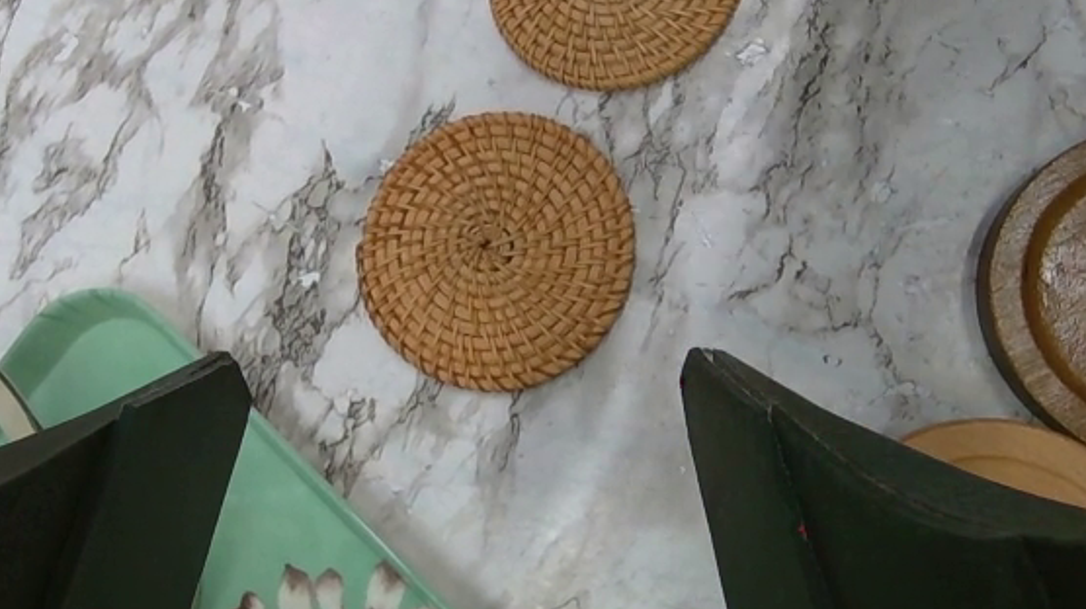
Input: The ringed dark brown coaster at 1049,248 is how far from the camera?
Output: 238 millimeters
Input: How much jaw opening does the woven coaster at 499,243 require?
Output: 106 millimeters
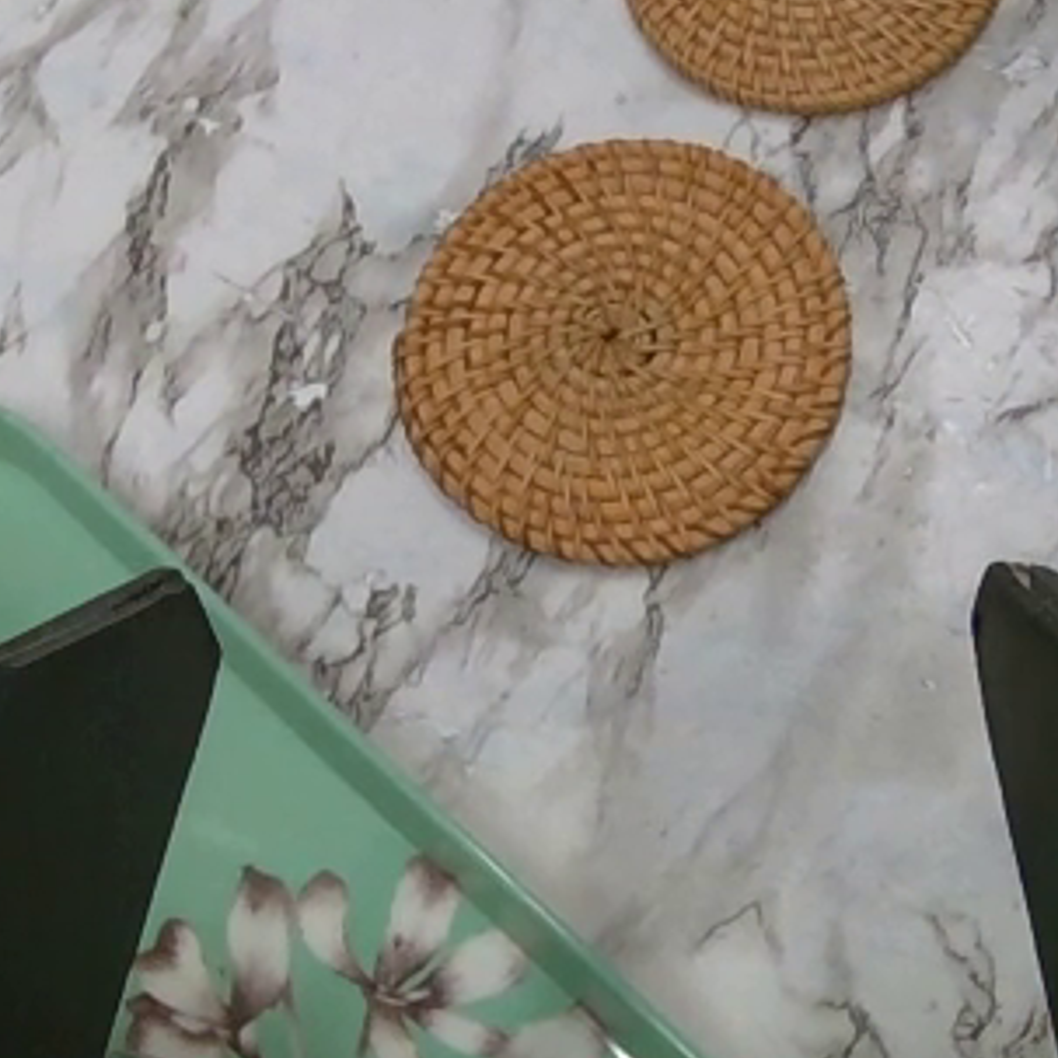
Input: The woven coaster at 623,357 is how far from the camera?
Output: 319 millimeters
